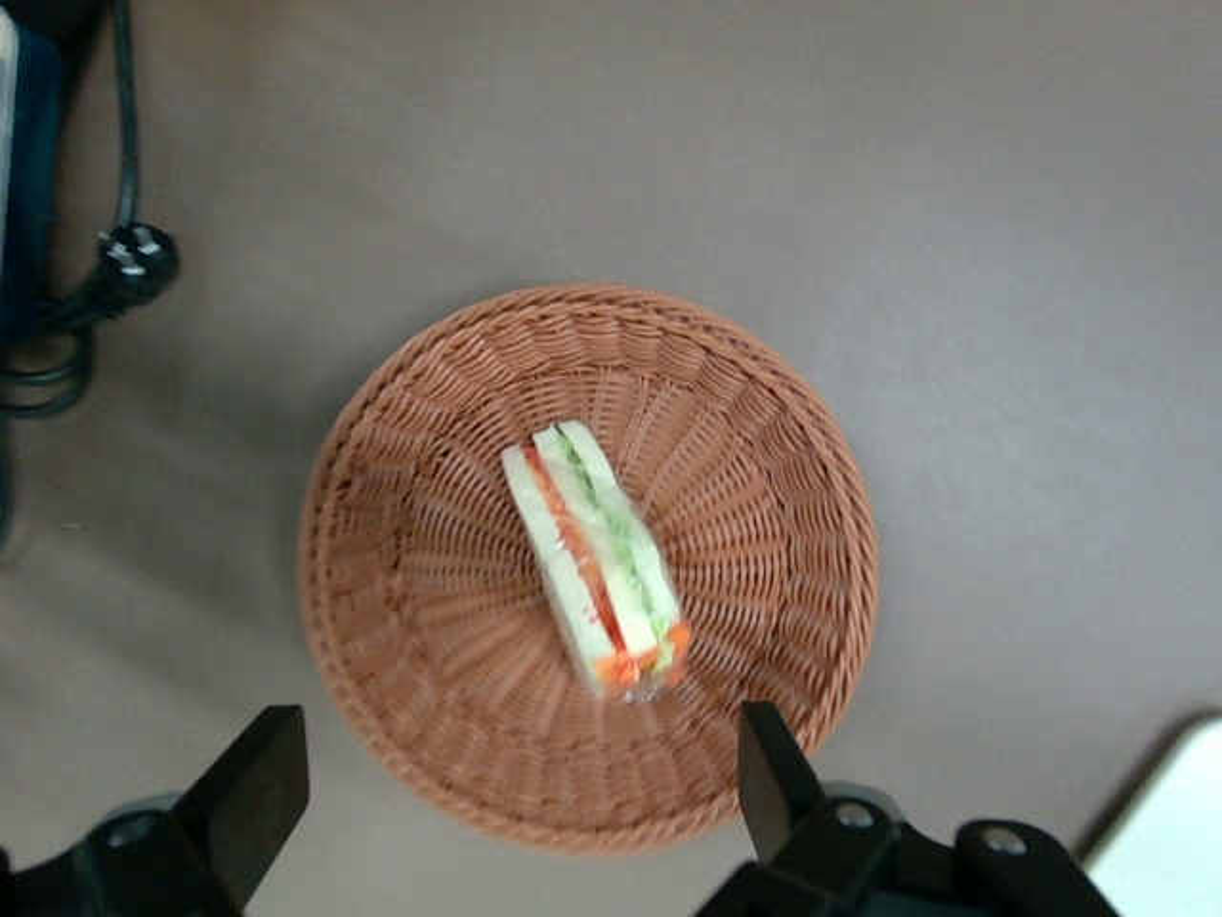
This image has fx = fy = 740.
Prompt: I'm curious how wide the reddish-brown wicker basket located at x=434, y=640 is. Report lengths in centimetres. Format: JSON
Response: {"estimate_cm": 28.9}

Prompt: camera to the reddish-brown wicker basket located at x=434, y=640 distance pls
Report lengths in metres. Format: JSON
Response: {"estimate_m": 0.421}

